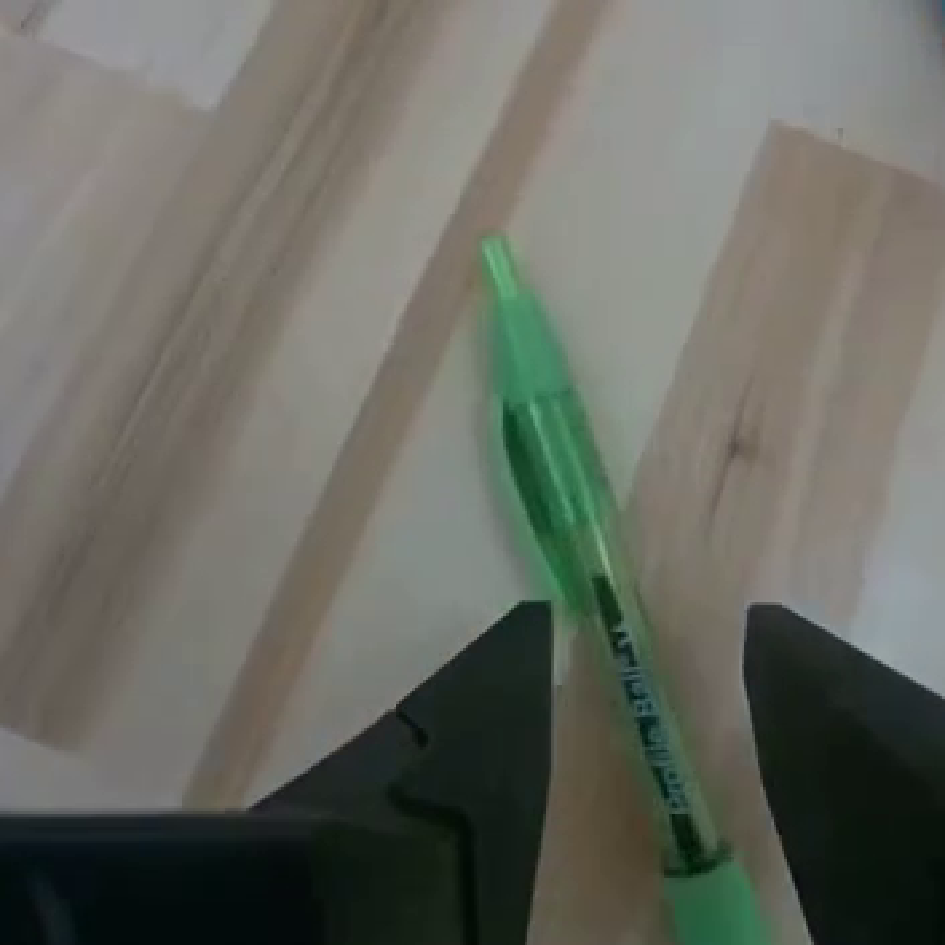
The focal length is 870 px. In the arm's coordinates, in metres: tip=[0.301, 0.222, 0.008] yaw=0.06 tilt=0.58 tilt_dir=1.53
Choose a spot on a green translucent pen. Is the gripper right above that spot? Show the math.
Green translucent pen: at (582, 579)
Where the gripper would land: (635, 643)
Offset right in the picture ~ -0.008 m
Offset up in the picture ~ 0.010 m
Picture right, in the arm's axes = (cos(yaw), sin(yaw)) = (cos(0.06), sin(0.06)) = (0.998, 0.060)
Picture up, in the arm's axes = (-sin(yaw), cos(yaw)) = (-0.060, 0.998)
Move = offset right * picture right + offset up * picture up = -0.008 * (0.998, 0.060) + 0.010 * (-0.060, 0.998) = (-0.009, 0.010) m
Target = tip + move = (0.301, 0.222) + (-0.009, 0.010) = (0.292, 0.232) m
Length of the move = sqrt((-0.009)**2 + 0.010**2) = 0.013 m
Lined up (within 0.02 m)? 0.013 < 0.02, so yes
